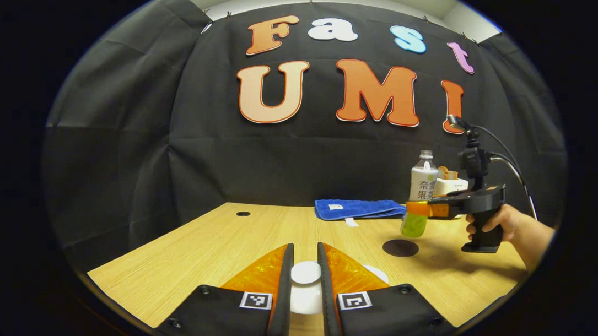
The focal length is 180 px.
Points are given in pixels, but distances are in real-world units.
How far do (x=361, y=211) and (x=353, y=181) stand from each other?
0.15m

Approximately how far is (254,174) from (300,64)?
580mm

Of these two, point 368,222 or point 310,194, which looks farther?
point 310,194

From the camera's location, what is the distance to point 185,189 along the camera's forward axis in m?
0.69

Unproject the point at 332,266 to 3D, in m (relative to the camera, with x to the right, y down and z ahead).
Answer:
(0.022, 0.077, 0.102)

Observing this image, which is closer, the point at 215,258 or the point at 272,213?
the point at 215,258

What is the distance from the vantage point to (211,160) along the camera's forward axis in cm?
72.5

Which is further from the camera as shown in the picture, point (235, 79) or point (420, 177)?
point (235, 79)

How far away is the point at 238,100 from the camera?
70.0 centimetres

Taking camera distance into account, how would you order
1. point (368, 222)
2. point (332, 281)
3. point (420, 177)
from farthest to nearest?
1. point (368, 222)
2. point (420, 177)
3. point (332, 281)

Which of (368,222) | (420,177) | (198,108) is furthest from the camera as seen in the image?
(198,108)

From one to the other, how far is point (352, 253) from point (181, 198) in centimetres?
75.2

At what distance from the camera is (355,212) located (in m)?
0.62

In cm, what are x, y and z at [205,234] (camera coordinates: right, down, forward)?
(-27.3, 21.7, 42.4)

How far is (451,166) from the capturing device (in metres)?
0.58

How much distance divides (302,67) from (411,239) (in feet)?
2.69

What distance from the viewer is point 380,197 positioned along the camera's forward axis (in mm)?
702

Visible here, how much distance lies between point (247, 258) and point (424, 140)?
81.8 centimetres

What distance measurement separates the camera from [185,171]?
680mm

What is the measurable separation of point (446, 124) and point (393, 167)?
1.232 feet

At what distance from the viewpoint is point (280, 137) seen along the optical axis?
0.71m

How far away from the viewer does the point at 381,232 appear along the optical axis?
473 mm

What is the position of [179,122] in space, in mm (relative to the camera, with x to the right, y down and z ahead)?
(-534, -235, 631)
